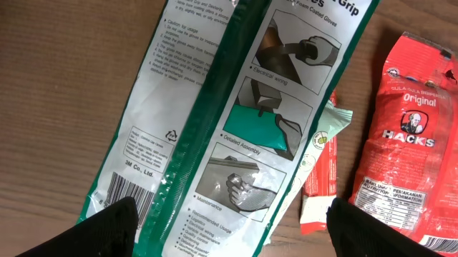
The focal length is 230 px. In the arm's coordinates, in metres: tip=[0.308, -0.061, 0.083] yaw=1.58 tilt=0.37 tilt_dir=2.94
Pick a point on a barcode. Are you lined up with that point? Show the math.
Barcode: at (123, 188)
Going straight down, the gripper lands at: (221, 173)
Offset right in the picture ~ -0.068 m
Offset up in the picture ~ -0.015 m
Picture right, in the arm's axes = (cos(yaw), sin(yaw)) = (cos(1.58), sin(1.58)) = (-0.009, 1.000)
Picture up, in the arm's axes = (-sin(yaw), cos(yaw)) = (-1.000, -0.009)
Move = offset right * picture right + offset up * picture up = -0.068 * (-0.009, 1.000) + (-0.015) * (-1.000, -0.009) = (0.016, -0.068) m
New position = tip + move = (0.308, -0.061) + (0.016, -0.068) = (0.324, -0.129) m
Distance to move = sqrt(0.016**2 + (-0.068)**2) = 0.070 m
Lined up (within 0.02 m)? 0.070 >= 0.02, so no
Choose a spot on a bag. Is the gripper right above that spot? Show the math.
Bag: at (209, 184)
Going straight down, the gripper lands at: (221, 173)
Offset right in the picture ~ -0.008 m
Offset up in the picture ~ -0.008 m
Picture right, in the arm's axes = (cos(yaw), sin(yaw)) = (cos(1.58), sin(1.58)) = (-0.009, 1.000)
Picture up, in the arm's axes = (-sin(yaw), cos(yaw)) = (-1.000, -0.009)
Move = offset right * picture right + offset up * picture up = -0.008 * (-0.009, 1.000) + (-0.008) * (-1.000, -0.009) = (0.008, -0.008) m
New position = tip + move = (0.308, -0.061) + (0.008, -0.008) = (0.316, -0.069) m
Distance to move = sqrt(0.008**2 + (-0.008)**2) = 0.011 m
Lined up (within 0.02 m)? 0.011 < 0.02, so yes
